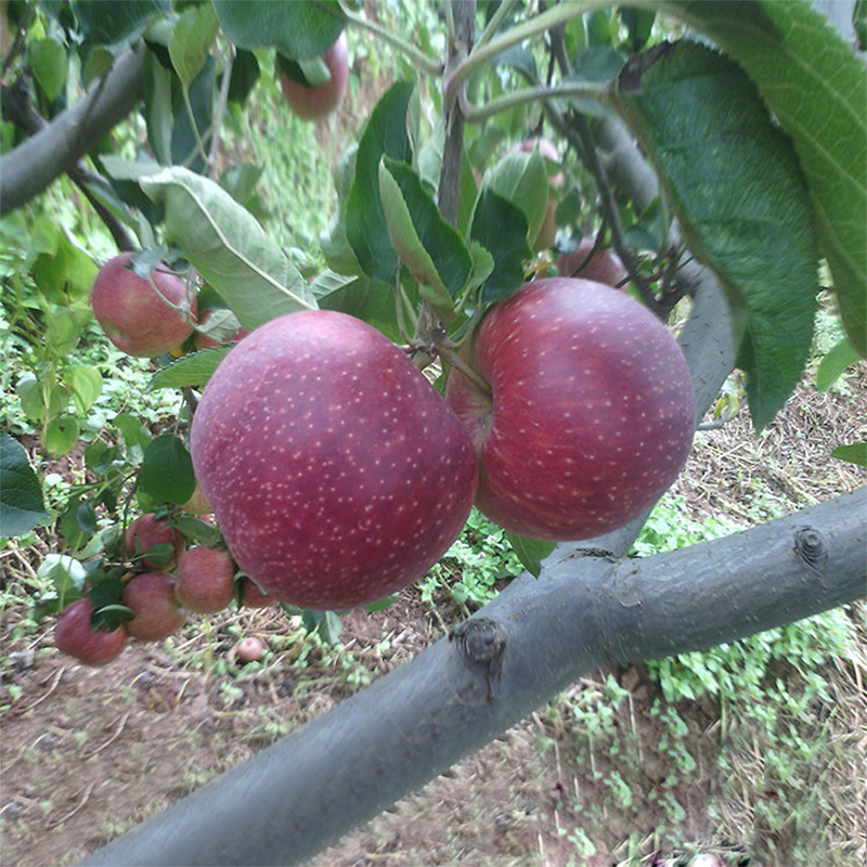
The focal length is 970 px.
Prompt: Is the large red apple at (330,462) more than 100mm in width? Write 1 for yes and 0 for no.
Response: 0

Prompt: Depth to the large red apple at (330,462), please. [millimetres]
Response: 242mm

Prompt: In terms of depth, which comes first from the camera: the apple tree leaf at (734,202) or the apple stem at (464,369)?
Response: The apple tree leaf

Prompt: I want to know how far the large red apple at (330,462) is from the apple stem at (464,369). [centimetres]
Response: 5.8cm

